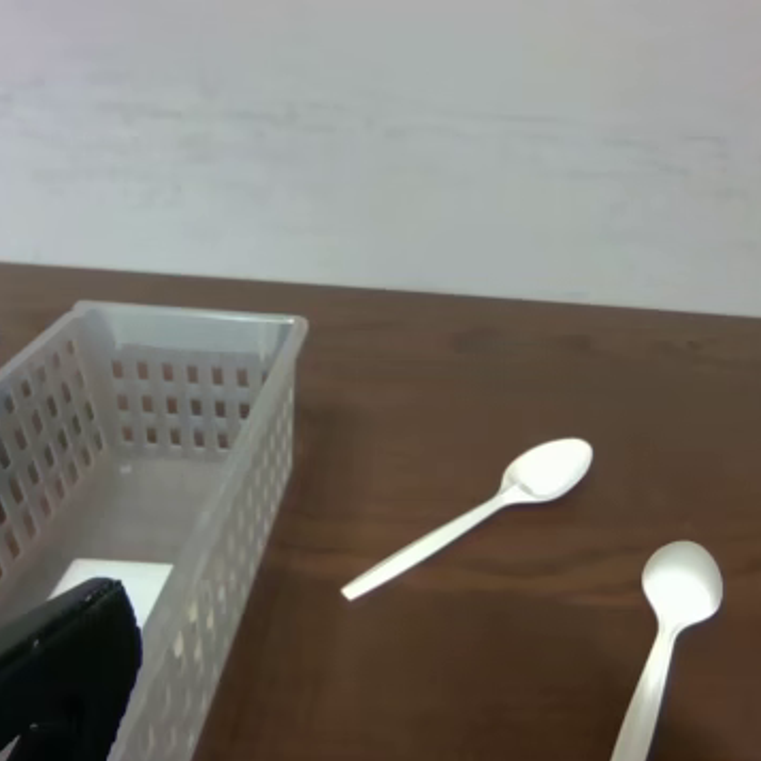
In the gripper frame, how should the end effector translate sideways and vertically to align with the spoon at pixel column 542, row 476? Right: 0.052 m, down: 0.141 m
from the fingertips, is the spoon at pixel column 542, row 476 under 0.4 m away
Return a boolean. True
